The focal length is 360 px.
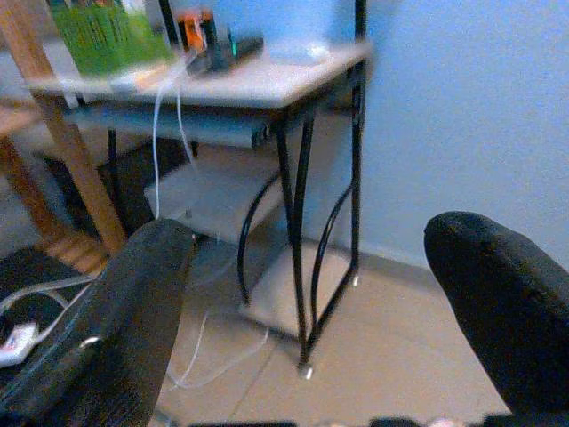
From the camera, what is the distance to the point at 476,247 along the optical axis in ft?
0.254

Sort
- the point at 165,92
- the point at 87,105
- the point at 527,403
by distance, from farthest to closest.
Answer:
1. the point at 87,105
2. the point at 165,92
3. the point at 527,403

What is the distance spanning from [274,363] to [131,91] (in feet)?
2.305

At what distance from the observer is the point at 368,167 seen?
3.016ft

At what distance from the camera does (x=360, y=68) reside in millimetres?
746

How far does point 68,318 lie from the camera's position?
63mm

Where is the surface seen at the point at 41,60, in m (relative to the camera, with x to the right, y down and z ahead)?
(-0.523, -0.319, 0.772)

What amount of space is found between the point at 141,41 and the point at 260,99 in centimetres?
38.0

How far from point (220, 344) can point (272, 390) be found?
0.190m

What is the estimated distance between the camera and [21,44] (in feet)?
2.435

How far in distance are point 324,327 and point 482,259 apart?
94.0 cm

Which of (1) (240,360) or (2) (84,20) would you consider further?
(1) (240,360)

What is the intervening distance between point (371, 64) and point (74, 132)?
0.695 metres

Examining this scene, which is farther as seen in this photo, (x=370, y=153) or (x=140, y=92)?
(x=370, y=153)

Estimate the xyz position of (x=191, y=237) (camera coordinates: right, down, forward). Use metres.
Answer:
(-0.026, 0.008, 0.099)

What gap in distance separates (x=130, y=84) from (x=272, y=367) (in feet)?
2.341

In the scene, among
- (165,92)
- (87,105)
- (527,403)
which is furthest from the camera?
(87,105)

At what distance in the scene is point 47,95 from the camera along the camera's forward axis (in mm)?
779

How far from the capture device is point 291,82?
51.3 centimetres

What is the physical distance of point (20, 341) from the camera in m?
0.521

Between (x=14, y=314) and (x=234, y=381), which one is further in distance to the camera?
(x=234, y=381)

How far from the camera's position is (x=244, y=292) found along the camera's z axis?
0.947 meters

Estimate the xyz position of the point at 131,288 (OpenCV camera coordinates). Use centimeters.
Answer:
(-2.9, 1.5, 6.7)
